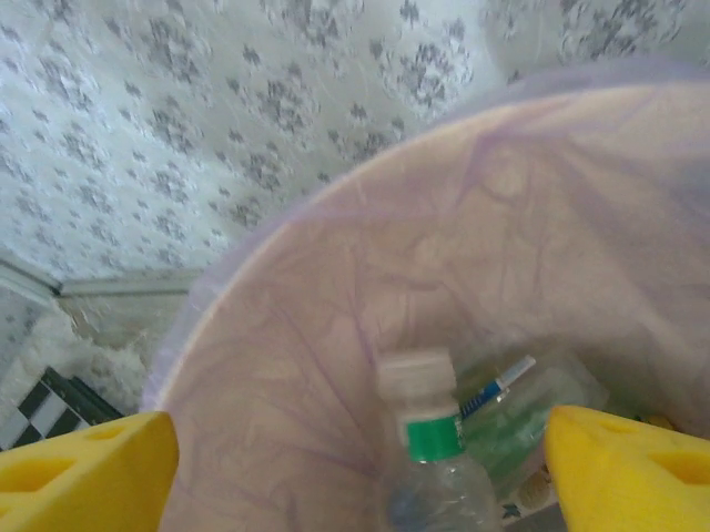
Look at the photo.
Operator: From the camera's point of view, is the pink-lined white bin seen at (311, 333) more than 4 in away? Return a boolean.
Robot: True
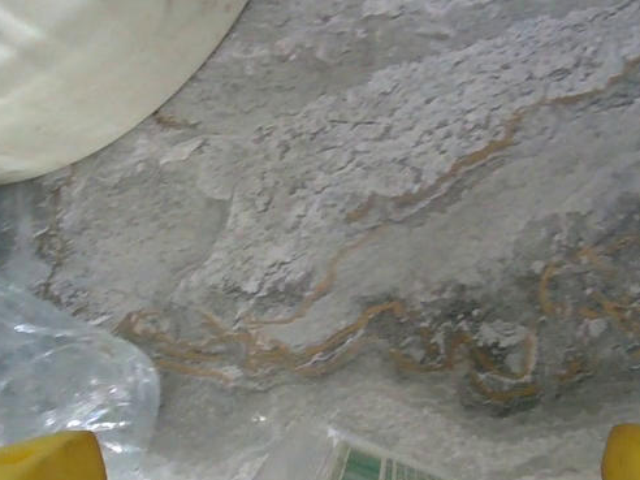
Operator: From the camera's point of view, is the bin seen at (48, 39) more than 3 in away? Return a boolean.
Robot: True
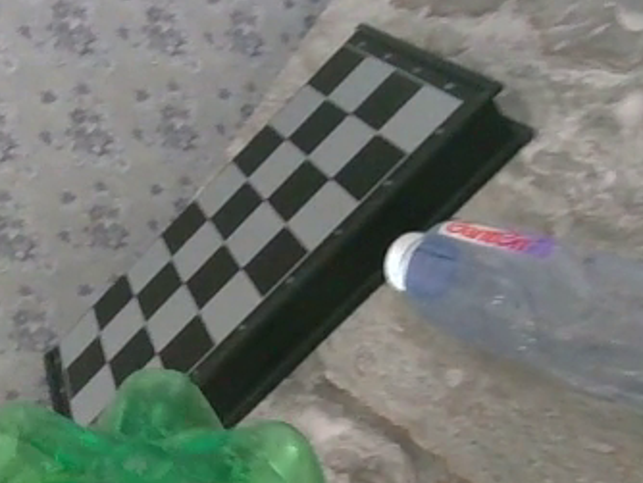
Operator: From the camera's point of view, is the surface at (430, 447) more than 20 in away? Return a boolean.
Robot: False
